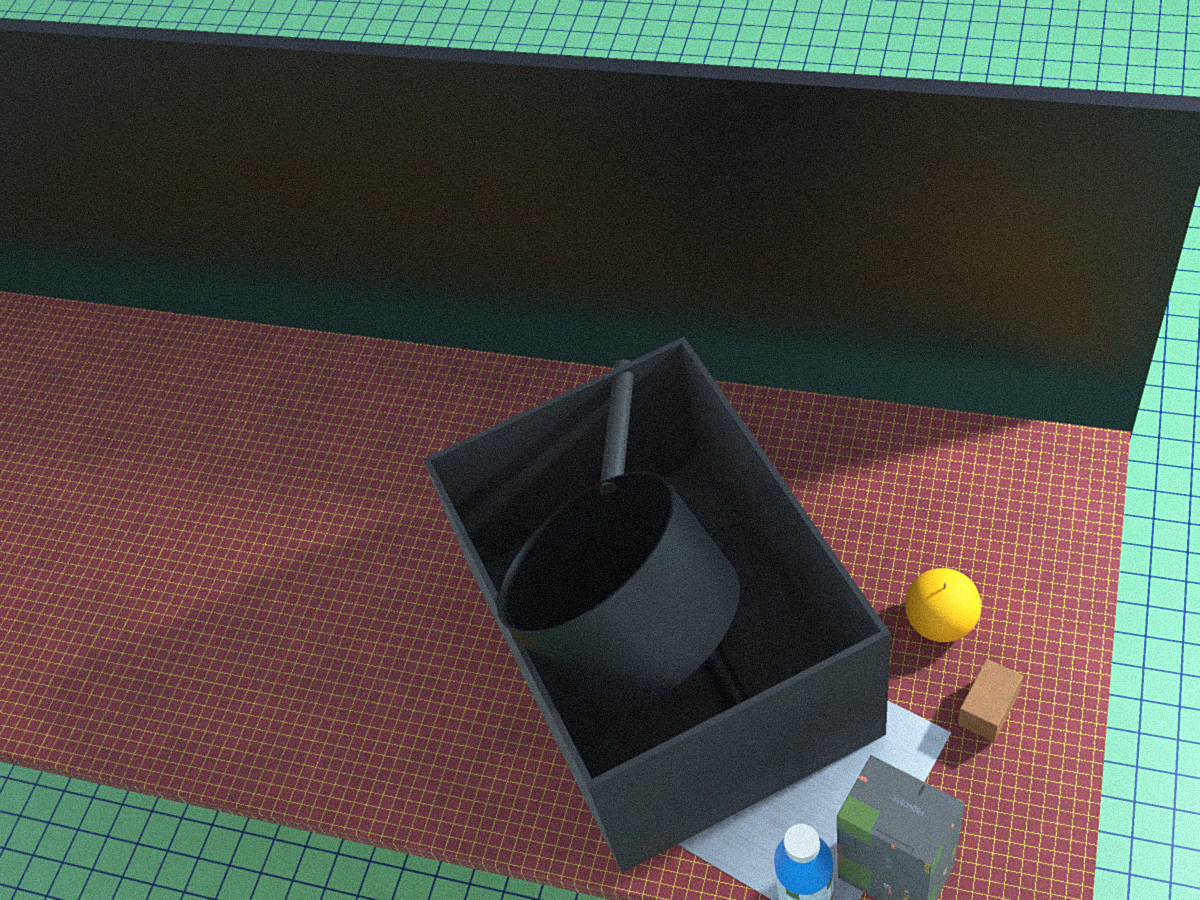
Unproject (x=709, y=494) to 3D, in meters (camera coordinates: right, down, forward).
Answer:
(0.125, 0.051, 1.647)

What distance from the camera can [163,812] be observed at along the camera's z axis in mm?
2335

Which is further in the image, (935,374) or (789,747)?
(935,374)

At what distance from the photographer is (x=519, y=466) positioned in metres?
1.533

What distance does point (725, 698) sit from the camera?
1478 mm

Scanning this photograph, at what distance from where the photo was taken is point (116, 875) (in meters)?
2.284

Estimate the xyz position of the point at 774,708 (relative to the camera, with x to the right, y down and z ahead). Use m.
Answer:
(0.156, 0.231, 1.285)

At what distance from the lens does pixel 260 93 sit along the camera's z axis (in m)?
1.619

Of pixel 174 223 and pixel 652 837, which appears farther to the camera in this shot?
pixel 174 223

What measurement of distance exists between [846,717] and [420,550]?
1.796 ft

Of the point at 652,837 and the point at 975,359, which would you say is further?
the point at 975,359

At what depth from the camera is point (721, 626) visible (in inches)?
50.97

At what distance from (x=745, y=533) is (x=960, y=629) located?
0.877ft

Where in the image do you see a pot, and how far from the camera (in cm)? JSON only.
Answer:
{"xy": [597, 561], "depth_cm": 143.8}

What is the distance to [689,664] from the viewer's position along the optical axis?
4.199 ft

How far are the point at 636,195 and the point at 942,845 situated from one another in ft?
2.508

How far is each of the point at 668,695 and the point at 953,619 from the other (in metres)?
0.304

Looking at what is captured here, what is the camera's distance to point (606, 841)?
141.3 centimetres
